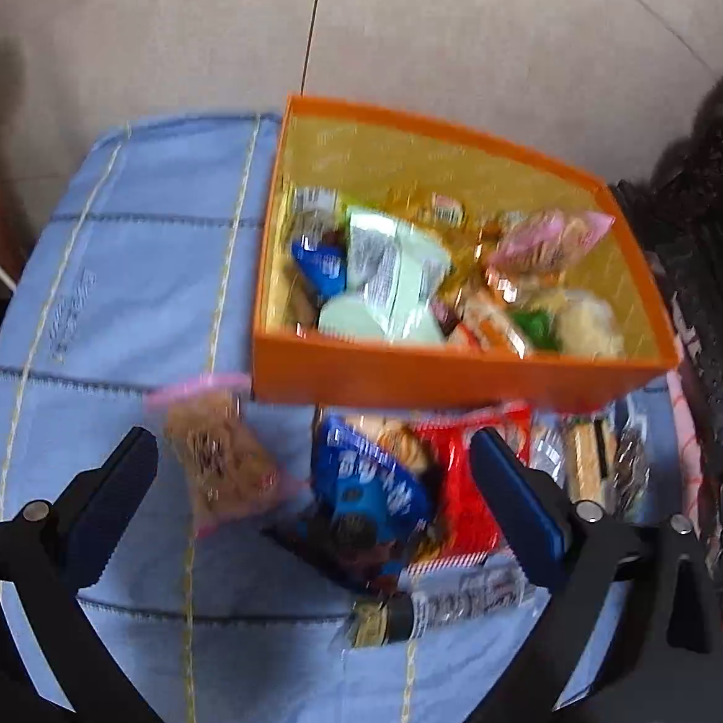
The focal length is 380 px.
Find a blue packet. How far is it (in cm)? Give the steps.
Pixel: (322, 265)
Edge pixels: (303, 275), (343, 255)
Span in the image = sqrt((343 - 303)^2 + (275 - 255)^2) = 45 px
True span ≈ 3.1 cm
Depth = focal length * true span / span in the image = 380 * 3.1 / 45 = 26.2 cm
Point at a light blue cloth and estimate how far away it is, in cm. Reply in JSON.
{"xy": [132, 312], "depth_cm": 28.5}
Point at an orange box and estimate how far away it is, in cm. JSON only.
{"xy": [359, 150], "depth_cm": 31.0}
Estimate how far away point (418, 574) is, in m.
0.21
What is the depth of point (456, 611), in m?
0.19
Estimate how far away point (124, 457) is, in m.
0.09
